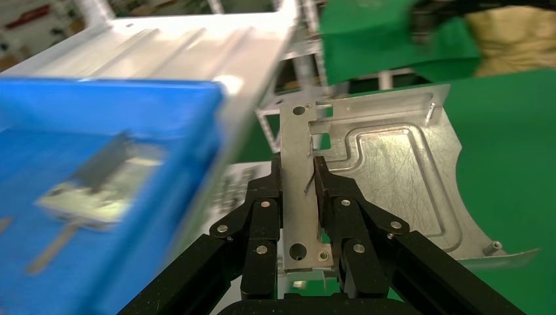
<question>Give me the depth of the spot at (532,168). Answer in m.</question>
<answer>0.509</answer>
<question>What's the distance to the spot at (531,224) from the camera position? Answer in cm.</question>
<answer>44.4</answer>
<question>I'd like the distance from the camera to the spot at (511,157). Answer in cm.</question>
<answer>53.7</answer>
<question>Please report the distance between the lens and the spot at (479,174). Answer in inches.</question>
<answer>20.8</answer>
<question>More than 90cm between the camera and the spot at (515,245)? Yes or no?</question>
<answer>no</answer>
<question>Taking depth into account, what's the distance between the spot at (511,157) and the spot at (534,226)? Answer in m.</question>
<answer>0.152</answer>
